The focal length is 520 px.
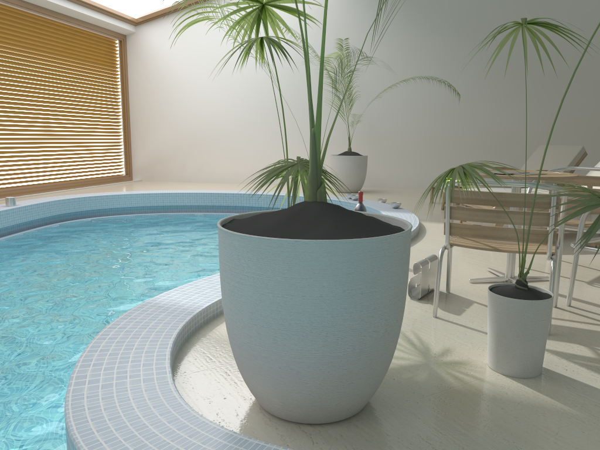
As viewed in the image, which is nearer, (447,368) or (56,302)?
(447,368)

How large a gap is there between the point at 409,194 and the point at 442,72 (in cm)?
236

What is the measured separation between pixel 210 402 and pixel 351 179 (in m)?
7.27

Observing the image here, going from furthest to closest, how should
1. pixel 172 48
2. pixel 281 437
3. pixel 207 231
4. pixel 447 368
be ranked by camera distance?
1. pixel 172 48
2. pixel 207 231
3. pixel 447 368
4. pixel 281 437

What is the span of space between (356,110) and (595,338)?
25.8ft

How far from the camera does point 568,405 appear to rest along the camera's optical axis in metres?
1.84

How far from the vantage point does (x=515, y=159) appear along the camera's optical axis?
928 centimetres

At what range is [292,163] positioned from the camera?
236 cm

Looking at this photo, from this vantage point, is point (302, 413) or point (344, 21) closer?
point (302, 413)

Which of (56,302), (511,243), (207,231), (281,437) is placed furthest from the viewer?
(207,231)

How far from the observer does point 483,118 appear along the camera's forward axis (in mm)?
9308

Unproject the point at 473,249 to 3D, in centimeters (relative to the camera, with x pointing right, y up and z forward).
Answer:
(148, -21, 444)

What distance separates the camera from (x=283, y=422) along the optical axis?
5.64ft

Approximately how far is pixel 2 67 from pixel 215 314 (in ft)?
24.3

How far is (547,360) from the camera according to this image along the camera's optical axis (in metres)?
2.22

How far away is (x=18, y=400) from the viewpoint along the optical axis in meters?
2.36

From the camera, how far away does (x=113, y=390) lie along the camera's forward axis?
1762mm

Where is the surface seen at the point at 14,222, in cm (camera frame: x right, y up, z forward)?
(-345, 2, 628)

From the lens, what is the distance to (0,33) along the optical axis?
7.99 metres

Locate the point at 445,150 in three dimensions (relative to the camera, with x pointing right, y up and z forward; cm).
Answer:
(268, 136, 955)

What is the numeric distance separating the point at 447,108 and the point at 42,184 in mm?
7179

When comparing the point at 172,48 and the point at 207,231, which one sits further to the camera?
the point at 172,48

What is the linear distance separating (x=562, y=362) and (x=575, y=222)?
1.79 metres
